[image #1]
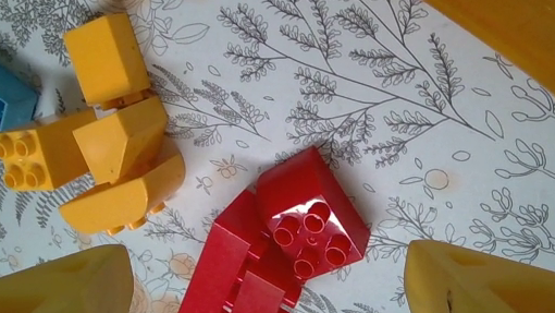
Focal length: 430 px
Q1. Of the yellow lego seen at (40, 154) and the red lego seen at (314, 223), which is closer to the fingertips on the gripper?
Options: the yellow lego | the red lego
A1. the red lego

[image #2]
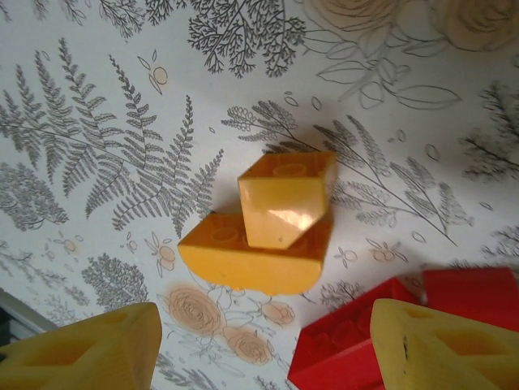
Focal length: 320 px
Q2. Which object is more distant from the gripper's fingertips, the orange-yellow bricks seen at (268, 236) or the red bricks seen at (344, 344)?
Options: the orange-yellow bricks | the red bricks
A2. the red bricks

